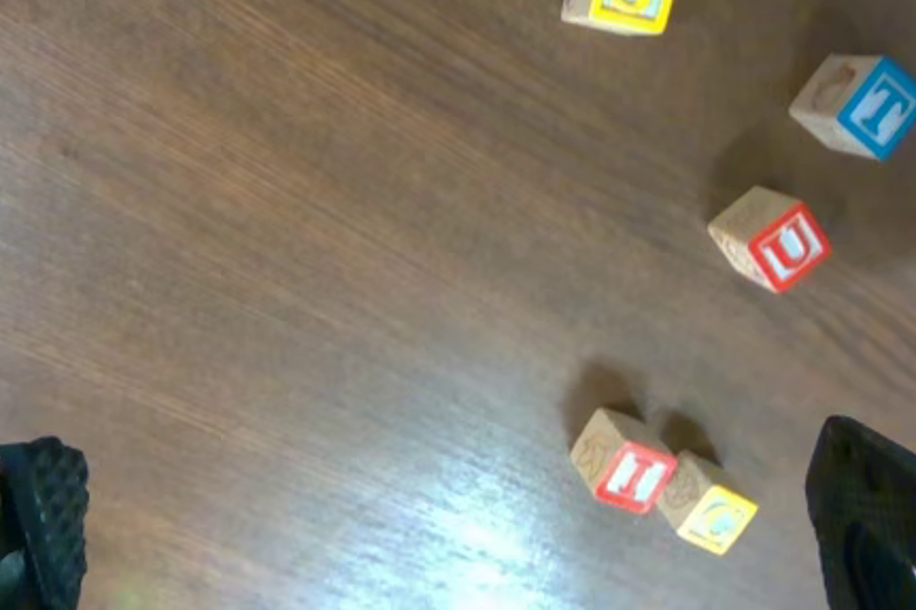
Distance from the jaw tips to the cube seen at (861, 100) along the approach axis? 19.7 centimetres.
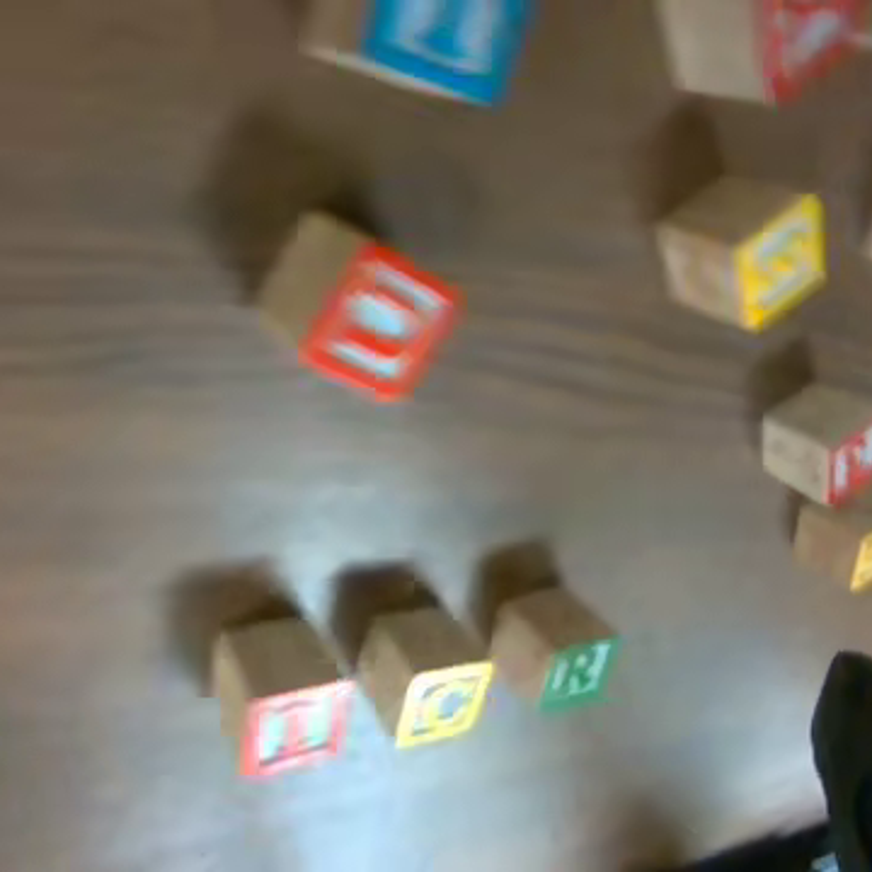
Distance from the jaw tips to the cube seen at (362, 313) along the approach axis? 9.5 centimetres.
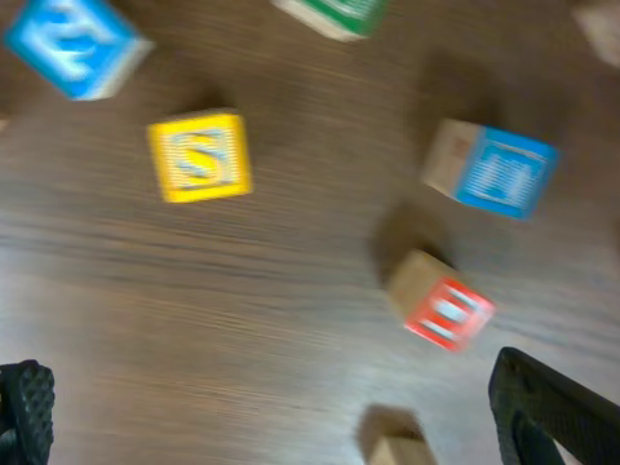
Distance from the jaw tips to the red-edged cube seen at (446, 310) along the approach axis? 8.2 centimetres.
